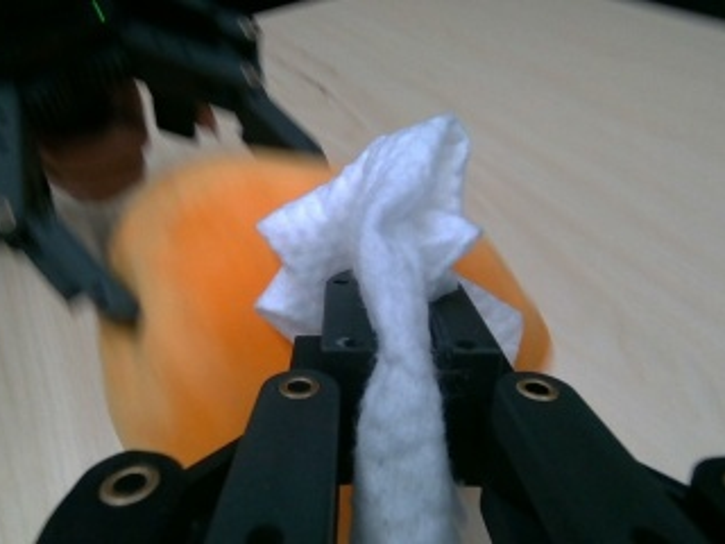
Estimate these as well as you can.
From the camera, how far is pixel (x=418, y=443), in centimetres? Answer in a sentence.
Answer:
The camera sees pixel (x=418, y=443) at a depth of 7.2 centimetres.
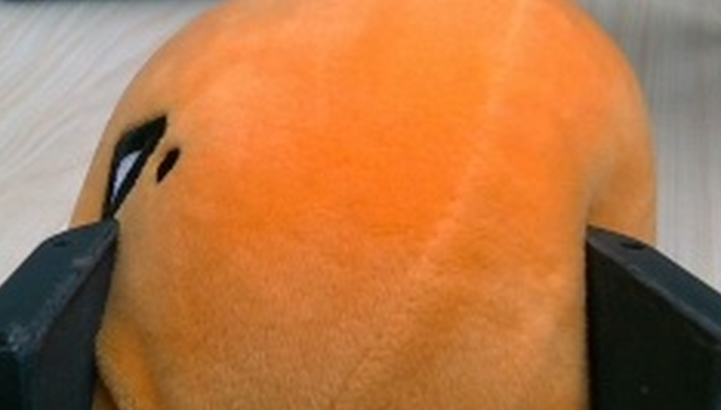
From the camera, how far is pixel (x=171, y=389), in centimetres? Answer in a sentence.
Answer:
The camera sees pixel (x=171, y=389) at a depth of 6.9 centimetres.
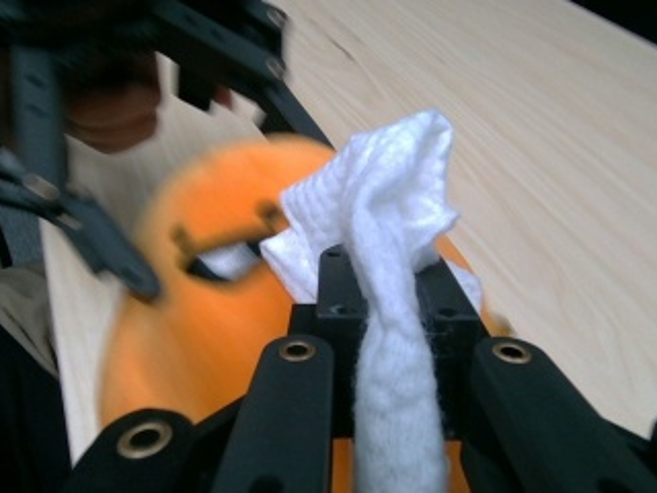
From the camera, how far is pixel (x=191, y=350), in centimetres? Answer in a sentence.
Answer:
The camera sees pixel (x=191, y=350) at a depth of 9.7 centimetres.
